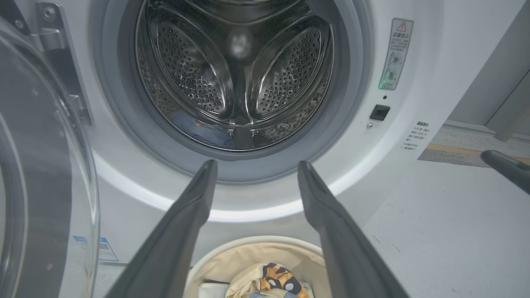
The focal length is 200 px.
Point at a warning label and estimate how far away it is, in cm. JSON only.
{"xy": [402, 25], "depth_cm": 22.0}
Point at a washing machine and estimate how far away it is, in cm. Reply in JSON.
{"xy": [260, 85], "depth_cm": 58.8}
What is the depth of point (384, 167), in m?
0.33
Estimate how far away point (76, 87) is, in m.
0.23
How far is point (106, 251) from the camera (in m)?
0.43
